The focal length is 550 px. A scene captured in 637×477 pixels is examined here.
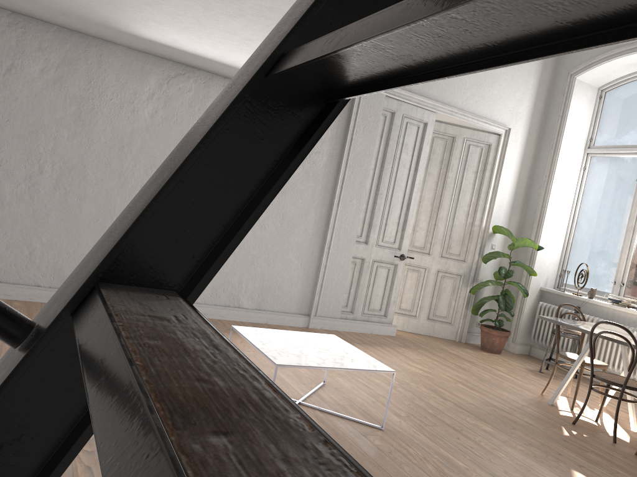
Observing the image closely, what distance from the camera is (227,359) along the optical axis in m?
0.30

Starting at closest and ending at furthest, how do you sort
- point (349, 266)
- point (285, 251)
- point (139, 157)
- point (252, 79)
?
point (252, 79), point (139, 157), point (285, 251), point (349, 266)

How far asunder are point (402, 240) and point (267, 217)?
6.00 feet

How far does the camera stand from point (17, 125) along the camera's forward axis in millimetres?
4810

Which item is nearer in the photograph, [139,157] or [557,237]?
[139,157]

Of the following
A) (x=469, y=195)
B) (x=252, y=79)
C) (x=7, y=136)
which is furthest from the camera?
(x=469, y=195)

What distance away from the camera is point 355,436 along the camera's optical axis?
336 centimetres

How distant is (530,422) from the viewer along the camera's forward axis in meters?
4.39

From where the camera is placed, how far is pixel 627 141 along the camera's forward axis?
23.0 feet

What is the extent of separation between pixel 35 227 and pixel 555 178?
619cm

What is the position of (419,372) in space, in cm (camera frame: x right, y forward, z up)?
(97, 528, -124)

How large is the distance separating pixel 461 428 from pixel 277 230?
2954 millimetres

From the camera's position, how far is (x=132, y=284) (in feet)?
1.49

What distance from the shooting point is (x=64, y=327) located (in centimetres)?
43

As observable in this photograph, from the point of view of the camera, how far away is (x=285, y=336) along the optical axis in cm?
391

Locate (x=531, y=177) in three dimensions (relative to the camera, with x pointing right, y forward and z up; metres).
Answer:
(2.94, 7.62, 0.90)

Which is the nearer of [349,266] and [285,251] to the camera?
[285,251]

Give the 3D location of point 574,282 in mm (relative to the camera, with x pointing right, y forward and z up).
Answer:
(3349, 7217, -520)

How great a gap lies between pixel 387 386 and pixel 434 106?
12.1 feet

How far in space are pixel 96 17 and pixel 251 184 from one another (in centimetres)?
452

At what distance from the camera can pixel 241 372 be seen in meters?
0.28

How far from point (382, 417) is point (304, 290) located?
103 inches
